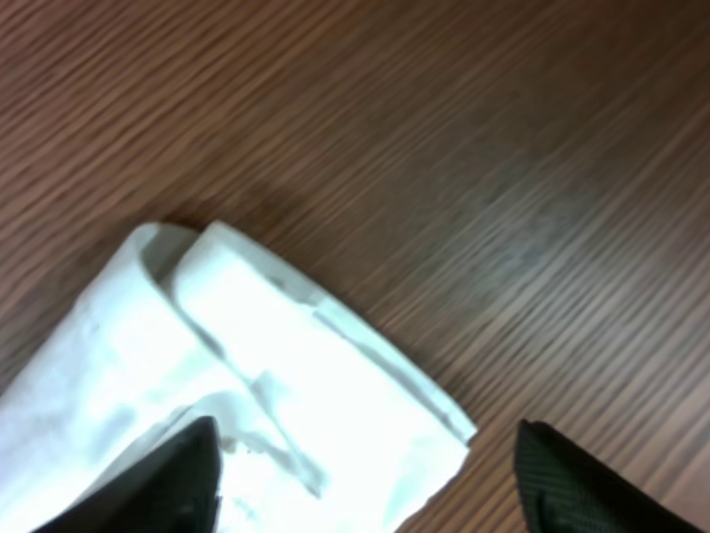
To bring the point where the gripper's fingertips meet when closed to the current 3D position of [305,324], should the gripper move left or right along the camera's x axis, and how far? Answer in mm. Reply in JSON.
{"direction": "left", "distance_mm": 21}

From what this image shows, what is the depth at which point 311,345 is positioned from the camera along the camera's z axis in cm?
17.1

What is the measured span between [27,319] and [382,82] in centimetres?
13.6

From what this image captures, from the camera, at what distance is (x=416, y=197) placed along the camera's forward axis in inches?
6.91

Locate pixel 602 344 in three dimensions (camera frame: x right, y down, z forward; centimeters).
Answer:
(11.0, 3.4, 20.7)

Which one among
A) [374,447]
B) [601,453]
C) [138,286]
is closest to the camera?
[138,286]

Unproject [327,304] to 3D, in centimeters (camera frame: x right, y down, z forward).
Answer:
(-0.9, 1.3, 16.9)

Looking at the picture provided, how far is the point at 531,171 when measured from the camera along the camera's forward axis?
0.19 metres

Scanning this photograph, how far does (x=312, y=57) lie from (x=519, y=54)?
0.08m

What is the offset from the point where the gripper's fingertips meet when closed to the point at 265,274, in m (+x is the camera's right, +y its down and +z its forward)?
(-0.031, -0.032, 0.048)

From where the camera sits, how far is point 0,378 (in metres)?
0.15

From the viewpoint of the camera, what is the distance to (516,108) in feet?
0.59

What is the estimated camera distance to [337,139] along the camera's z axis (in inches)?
6.51

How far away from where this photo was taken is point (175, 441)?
0.08m

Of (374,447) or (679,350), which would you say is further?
(679,350)

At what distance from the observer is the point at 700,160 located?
8.16 inches

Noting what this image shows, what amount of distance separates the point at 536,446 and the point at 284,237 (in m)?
0.11

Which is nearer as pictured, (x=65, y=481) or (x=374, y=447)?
(x=65, y=481)

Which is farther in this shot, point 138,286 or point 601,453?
point 601,453

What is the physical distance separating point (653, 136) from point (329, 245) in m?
0.15

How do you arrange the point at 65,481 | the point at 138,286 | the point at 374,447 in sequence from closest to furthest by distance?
the point at 138,286
the point at 65,481
the point at 374,447

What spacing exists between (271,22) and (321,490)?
0.542ft

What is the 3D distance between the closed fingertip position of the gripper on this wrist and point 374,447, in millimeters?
95

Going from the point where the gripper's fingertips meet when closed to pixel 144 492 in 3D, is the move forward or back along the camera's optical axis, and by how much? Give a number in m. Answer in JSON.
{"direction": "back", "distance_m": 0.030}

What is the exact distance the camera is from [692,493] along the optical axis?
234 mm

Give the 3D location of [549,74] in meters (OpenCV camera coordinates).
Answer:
(0.076, -0.075, 0.183)

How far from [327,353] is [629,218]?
0.465ft
